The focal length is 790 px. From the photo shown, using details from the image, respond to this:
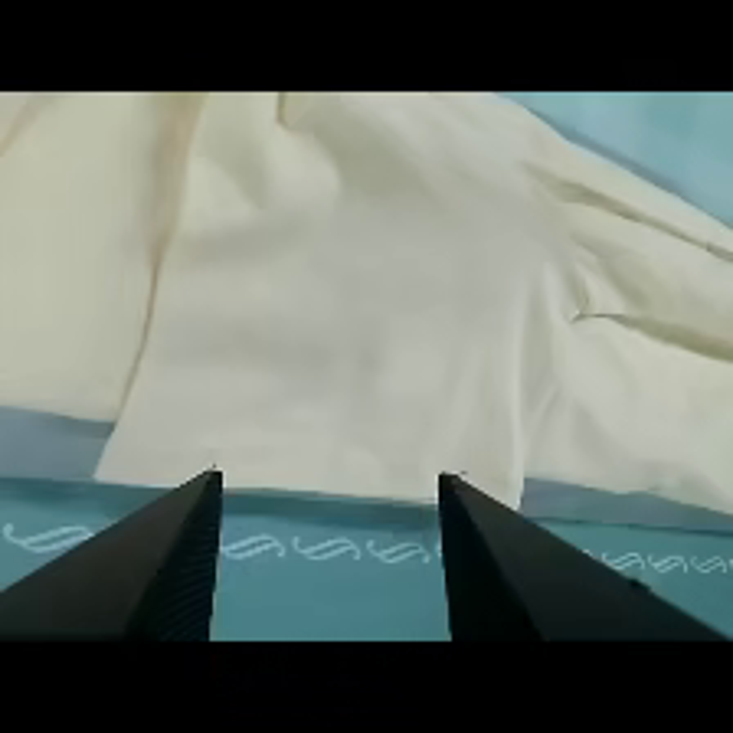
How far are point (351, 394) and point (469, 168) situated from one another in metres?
0.110

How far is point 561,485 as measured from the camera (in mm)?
375

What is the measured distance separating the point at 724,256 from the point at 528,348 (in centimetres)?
14.7

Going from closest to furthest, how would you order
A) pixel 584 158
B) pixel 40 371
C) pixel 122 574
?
pixel 122 574, pixel 40 371, pixel 584 158

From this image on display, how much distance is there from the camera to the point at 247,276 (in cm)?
28.7

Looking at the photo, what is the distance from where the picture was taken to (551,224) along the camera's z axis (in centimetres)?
35.9

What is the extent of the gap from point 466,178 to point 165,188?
13.2 centimetres

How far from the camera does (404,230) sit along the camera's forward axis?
1.048ft

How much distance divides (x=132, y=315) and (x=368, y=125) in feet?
0.392

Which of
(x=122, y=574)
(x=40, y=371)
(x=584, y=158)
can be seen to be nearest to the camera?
(x=122, y=574)

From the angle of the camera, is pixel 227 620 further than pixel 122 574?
Yes

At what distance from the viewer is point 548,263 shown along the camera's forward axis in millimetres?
360

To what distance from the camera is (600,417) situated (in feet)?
1.263

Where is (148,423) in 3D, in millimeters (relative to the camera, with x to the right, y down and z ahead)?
(-67, 15, 272)

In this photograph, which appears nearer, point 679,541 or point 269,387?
point 269,387

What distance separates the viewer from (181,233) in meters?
0.273

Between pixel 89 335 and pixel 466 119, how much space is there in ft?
0.593

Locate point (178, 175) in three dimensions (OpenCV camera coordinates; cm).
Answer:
(-5.6, -7.0, 27.1)

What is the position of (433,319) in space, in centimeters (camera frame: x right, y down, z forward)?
(3.9, -2.5, 33.0)

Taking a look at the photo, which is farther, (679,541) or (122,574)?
(679,541)

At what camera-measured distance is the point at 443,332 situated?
333 mm

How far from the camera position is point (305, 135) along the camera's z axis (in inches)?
11.58

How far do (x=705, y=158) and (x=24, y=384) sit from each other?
0.354m
